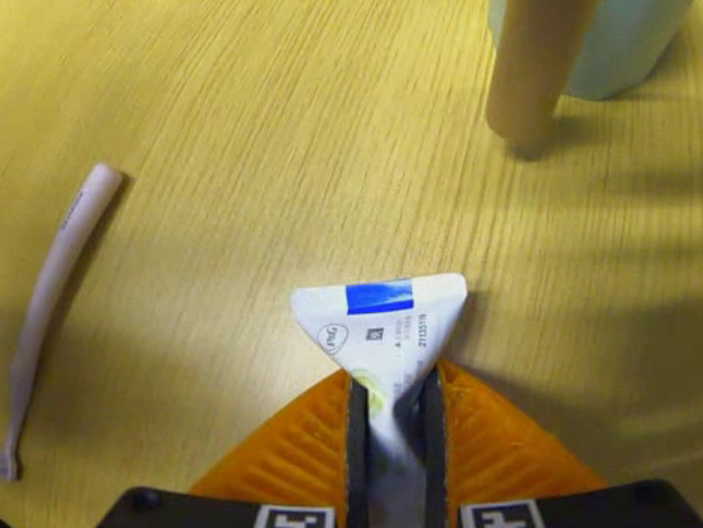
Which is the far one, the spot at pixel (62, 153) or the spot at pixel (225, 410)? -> The spot at pixel (62, 153) is farther.
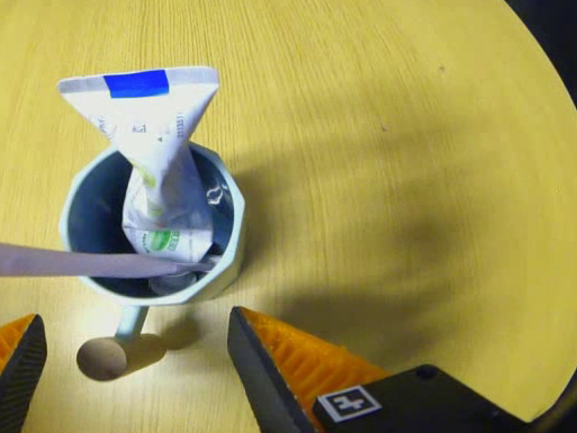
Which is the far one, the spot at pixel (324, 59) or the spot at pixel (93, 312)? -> The spot at pixel (324, 59) is farther.
